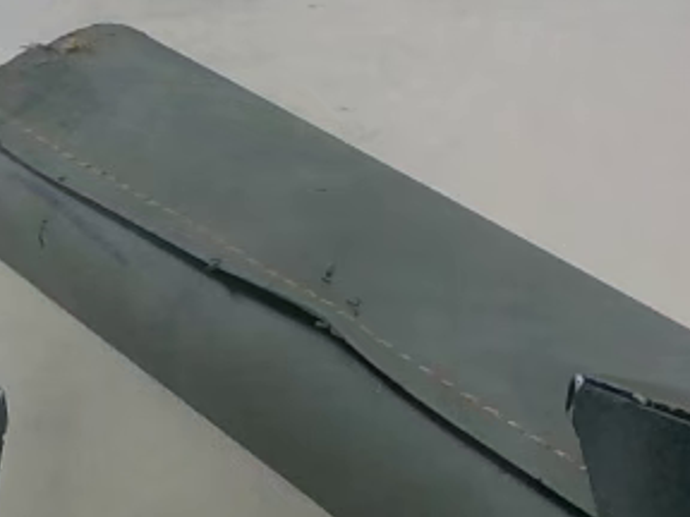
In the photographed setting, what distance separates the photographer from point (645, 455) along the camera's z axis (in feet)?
0.30

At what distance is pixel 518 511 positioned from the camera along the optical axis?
9.6cm

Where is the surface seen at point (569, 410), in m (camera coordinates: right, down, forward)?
(0.024, 0.017, 0.109)

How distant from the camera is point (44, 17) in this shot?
0.20 metres

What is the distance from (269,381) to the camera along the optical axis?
120 mm

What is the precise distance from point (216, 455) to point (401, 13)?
13.2cm

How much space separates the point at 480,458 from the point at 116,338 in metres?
0.06

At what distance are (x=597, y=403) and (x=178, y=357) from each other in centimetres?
5.4

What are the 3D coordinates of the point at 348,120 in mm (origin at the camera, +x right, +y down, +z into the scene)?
(0, -27, 193)

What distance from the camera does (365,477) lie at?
0.12 meters

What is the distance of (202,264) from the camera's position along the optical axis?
0.12 metres

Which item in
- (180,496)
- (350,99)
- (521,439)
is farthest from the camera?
(350,99)

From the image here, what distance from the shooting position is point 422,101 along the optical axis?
0.667 ft

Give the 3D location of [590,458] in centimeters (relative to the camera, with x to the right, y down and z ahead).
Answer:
(2.6, 2.2, 10.7)

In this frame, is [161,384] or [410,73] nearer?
[161,384]

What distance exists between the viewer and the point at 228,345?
0.12 metres

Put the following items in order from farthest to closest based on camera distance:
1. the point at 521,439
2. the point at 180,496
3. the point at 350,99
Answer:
the point at 350,99 → the point at 180,496 → the point at 521,439

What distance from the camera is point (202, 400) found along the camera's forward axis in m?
0.13

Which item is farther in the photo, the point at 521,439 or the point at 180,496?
the point at 180,496

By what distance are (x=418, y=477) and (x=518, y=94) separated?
0.402 ft

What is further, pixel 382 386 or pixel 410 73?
pixel 410 73
